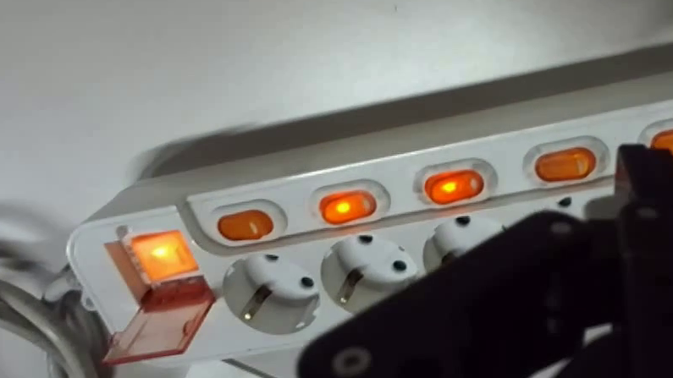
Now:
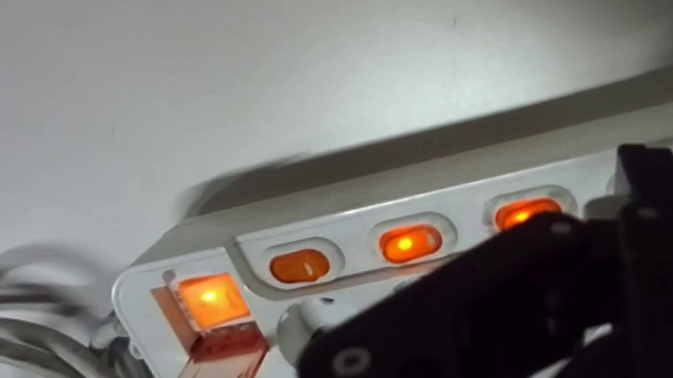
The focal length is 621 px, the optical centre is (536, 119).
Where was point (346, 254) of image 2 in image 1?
[289, 215]
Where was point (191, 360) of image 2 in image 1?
[141, 310]
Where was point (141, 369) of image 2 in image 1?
[92, 320]
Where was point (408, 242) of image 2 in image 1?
[346, 205]
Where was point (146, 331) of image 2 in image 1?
[99, 282]
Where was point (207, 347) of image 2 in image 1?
[157, 299]
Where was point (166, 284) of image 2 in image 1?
[119, 239]
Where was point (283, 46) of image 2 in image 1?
[234, 24]
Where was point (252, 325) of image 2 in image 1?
[200, 278]
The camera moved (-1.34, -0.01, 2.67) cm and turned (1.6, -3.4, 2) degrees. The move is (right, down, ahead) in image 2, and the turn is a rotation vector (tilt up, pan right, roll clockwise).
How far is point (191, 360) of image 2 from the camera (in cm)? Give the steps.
Match in image 1: (141, 310)
Lens distortion: small
With the camera's turn undone = (141, 310) rotated by (-1.6, 3.4, -2) degrees = (195, 335)
Shift in y = 335 − 360 = -25 px
Pixels from centre = 335 − 119 = 216 px
Depth = (focal length × move down − pixels from centre × move ahead) ÷ shift = (621 × (-0.01) − 216 × 2.67) ÷ (-25) = (-6.21 − 576.72) ÷ (-25) = -582.93 ÷ (-25) = 23.3 cm
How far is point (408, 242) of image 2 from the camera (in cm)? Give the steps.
Match in image 1: (346, 205)
Lens distortion: small
With the camera's turn undone = (346, 205) rotated by (-1.6, 3.4, -2) degrees = (388, 227)
Shift in x = 388 − 408 = -20 px
Pixels from centre = 388 − 536 = -148 px
Depth = (focal length × move right − pixels from centre × move ahead) ÷ shift = (621 × (-1.34) − (-148) × 2.67) ÷ (-20) = (-832.14 − (-395.16)) ÷ (-20) = -436.98 ÷ (-20) = 21.8 cm
